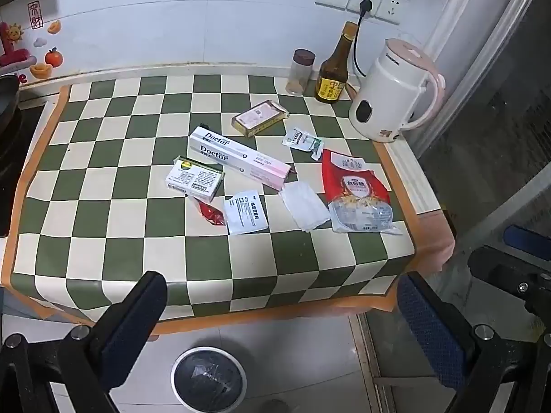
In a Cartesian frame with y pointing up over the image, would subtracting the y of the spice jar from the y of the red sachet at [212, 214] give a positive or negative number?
negative
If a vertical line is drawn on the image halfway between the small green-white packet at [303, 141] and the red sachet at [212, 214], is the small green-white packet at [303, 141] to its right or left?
right
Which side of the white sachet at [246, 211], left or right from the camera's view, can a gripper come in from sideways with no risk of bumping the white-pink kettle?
left
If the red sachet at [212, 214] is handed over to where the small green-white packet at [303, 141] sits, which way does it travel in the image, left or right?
right
